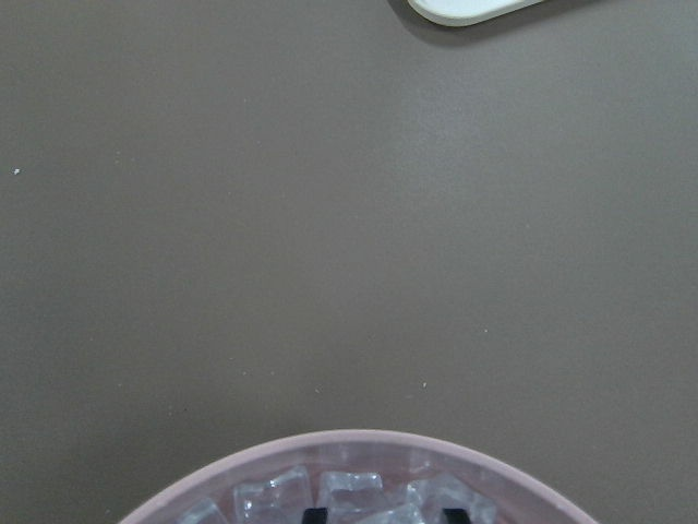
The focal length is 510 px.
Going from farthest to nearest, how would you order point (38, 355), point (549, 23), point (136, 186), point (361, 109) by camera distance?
1. point (549, 23)
2. point (361, 109)
3. point (136, 186)
4. point (38, 355)

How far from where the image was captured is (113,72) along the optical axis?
31.9cm

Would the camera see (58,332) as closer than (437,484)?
No

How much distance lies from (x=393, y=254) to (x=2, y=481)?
215mm

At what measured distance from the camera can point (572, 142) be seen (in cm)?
30.1

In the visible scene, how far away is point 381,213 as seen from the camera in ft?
0.929

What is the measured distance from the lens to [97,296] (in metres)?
0.264

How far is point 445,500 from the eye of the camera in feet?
0.549

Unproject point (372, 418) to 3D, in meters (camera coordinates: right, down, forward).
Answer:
(0.011, 0.073, 0.242)

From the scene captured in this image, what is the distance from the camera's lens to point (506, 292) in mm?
266

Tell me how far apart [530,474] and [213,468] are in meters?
0.153

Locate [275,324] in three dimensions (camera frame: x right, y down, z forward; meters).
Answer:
(-0.038, 0.031, 0.259)

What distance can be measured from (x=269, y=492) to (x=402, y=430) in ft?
0.296

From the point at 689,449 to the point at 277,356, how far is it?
201 mm

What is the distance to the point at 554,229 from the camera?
0.280m

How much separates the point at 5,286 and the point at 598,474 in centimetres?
30.9

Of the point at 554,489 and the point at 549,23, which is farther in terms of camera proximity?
the point at 549,23

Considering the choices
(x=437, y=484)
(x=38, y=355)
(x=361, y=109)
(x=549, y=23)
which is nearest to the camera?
(x=437, y=484)

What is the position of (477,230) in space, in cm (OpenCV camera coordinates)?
(7.0, -1.9, 27.9)

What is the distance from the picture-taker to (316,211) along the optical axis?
0.283 meters

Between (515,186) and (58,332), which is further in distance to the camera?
(515,186)

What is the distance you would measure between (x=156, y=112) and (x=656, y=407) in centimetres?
31.7

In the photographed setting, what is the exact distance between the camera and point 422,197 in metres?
0.287
